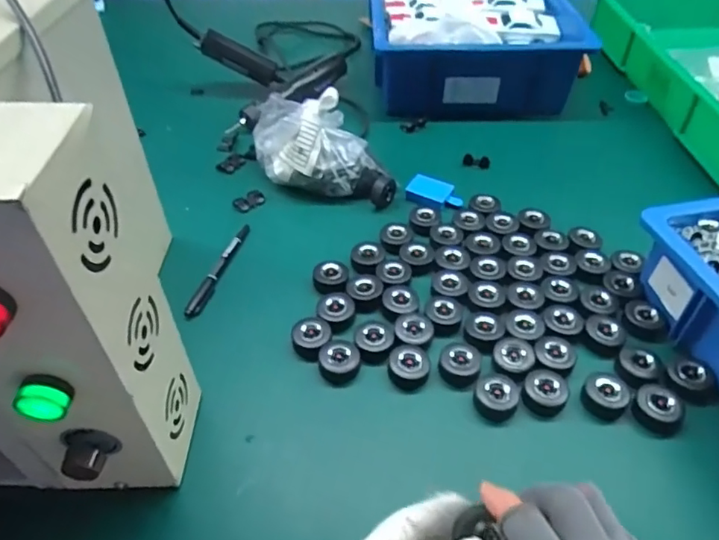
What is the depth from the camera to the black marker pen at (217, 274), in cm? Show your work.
Edge pixels: (249, 225), (187, 318)
Actual size across the line of sight ≈ 12.1 cm
Size in the image = √((249 − 187)² + (318 − 225)²) = 112 px
Focal length ≈ 530 px
Depth = focal length × actual size ÷ size in the image = 530 × 12.1 ÷ 112 = 57.3 cm
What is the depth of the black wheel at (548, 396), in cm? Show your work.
Edge pixels: (546, 369), (546, 417)
Actual size across the line of sight ≈ 4.2 cm
Size in the image = 417 − 369 = 48 px
Depth = focal length × actual size ÷ size in the image = 530 × 4.2 ÷ 48 = 46.4 cm
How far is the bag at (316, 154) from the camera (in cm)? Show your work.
Edge pixels: (268, 178), (392, 178)
Actual size across the line of sight ≈ 15.4 cm
Size in the image = 392 − 268 = 124 px
Depth = focal length × actual size ÷ size in the image = 530 × 15.4 ÷ 124 = 65.8 cm
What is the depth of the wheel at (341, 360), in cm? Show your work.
Edge pixels: (339, 340), (339, 385)
Actual size across the line of sight ≈ 4.2 cm
Size in the image = 385 − 340 = 45 px
Depth = focal length × actual size ÷ size in the image = 530 × 4.2 ÷ 45 = 49.5 cm
